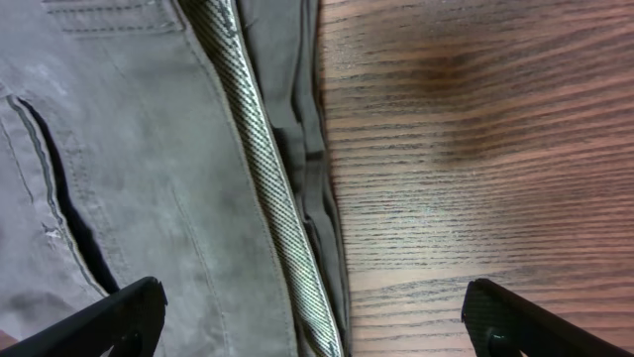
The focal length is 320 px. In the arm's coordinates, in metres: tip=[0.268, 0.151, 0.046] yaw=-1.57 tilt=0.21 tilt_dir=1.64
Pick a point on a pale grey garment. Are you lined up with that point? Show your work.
Pale grey garment: pixel (278, 20)
Where the gripper would land: (340, 203)
Gap right in the picture ≈ -0.025 m
Gap up in the picture ≈ 0.074 m
Picture right, in the arm's axes = (cos(yaw), sin(yaw)) = (cos(-1.57), sin(-1.57)) = (0.001, -1.000)
Picture up, in the arm's axes = (-sin(yaw), cos(yaw)) = (1.000, 0.001)
Move = gap right × picture right + gap up × picture up = -0.025 × (0.001, -1.000) + 0.074 × (1.000, 0.001) = (0.074, 0.025) m
Goal = tip + move = (0.268, 0.151) + (0.074, 0.025) = (0.342, 0.176) m
Length of the move = √(0.074² + 0.025²) = 0.078 m
Lined up (within 0.02 m)? 0.078 ≥ 0.02, so no
